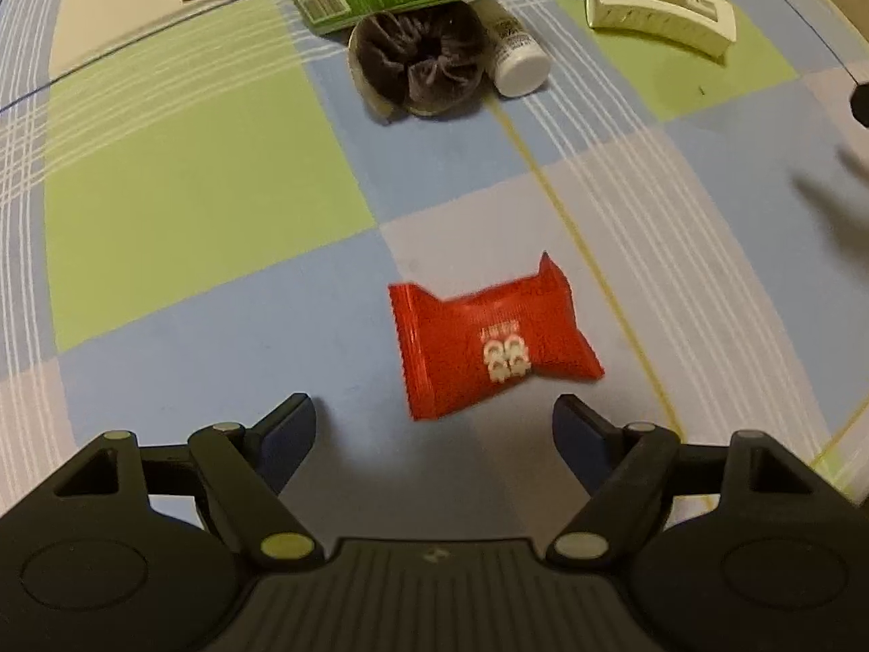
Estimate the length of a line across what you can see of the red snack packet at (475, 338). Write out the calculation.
Real span ≈ 6.2 cm
Edge pixels: (401, 354), (575, 318)
Span in pixels = √((575 − 401)² + (354 − 318)²) = 178 px
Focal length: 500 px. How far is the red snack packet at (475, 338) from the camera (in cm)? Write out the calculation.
Distance = focal length × real span / span in pixels = 500 × 6.2 / 178 = 17.4 cm
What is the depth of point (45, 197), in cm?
19.1
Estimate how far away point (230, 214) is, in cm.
19.2
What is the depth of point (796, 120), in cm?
23.3
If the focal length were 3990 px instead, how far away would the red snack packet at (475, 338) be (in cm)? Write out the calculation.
Distance = focal length × real span / span in pixels = 3990 × 6.2 / 178 = 139.0 cm
